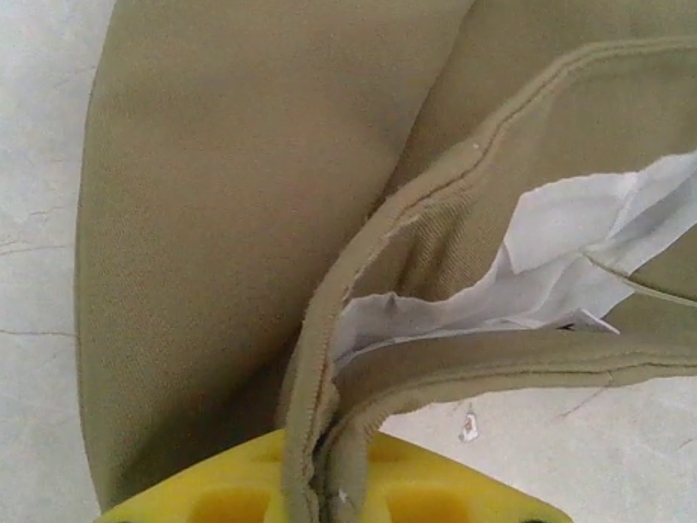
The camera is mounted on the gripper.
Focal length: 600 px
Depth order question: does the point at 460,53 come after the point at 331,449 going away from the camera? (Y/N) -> Y.
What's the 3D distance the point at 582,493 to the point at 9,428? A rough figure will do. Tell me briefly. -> My estimate is 18 cm.
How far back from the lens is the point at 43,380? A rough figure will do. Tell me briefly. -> The depth is 15 cm.
